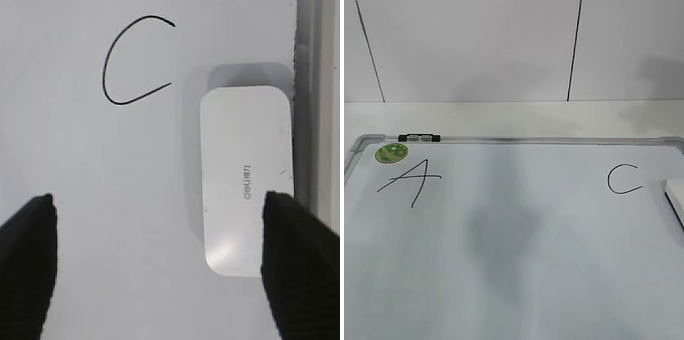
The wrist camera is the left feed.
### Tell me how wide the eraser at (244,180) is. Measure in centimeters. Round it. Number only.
6

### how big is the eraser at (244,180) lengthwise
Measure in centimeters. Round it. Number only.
14

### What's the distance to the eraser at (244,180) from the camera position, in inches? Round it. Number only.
13

